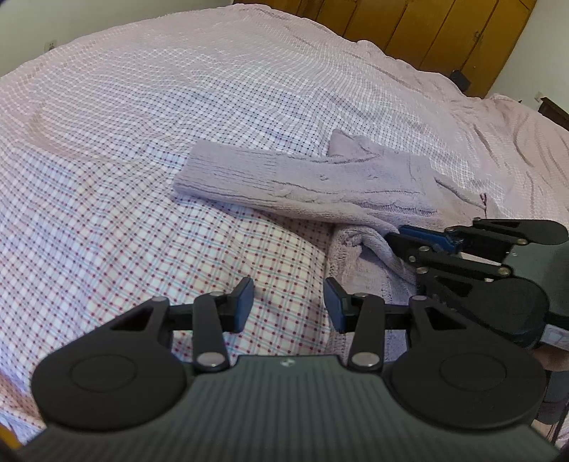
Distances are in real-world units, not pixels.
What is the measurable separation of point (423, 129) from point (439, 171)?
0.455ft

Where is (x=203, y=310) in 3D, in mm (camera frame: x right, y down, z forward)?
(-30, 32, 88)

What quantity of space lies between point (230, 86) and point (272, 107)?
72mm

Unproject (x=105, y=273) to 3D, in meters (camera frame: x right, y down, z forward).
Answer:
(-0.117, 0.033, 0.137)

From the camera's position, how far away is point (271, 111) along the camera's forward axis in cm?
31.6

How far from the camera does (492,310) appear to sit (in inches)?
4.26

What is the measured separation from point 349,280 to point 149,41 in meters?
0.570

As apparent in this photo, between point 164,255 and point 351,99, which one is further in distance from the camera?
point 351,99

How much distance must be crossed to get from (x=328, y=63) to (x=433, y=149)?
0.358 metres

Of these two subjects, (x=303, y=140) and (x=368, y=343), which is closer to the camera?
(x=368, y=343)

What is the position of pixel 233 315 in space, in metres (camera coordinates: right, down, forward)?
(-0.021, 0.036, 0.096)

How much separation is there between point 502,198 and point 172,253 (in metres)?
0.645

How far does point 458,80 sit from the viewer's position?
80.50 inches

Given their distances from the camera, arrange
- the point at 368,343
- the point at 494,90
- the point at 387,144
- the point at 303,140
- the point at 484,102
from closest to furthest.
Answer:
the point at 368,343 → the point at 303,140 → the point at 387,144 → the point at 484,102 → the point at 494,90

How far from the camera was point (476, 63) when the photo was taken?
1907 millimetres

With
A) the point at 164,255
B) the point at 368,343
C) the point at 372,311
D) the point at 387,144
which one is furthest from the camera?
the point at 387,144

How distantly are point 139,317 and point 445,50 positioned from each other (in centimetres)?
312.4

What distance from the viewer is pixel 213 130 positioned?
26.3 cm

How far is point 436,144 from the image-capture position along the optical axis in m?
0.464

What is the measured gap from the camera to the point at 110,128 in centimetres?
21.9

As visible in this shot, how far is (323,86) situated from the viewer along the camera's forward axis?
0.431 m

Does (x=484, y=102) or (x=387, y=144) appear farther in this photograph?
(x=484, y=102)

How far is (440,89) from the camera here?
3.525 ft
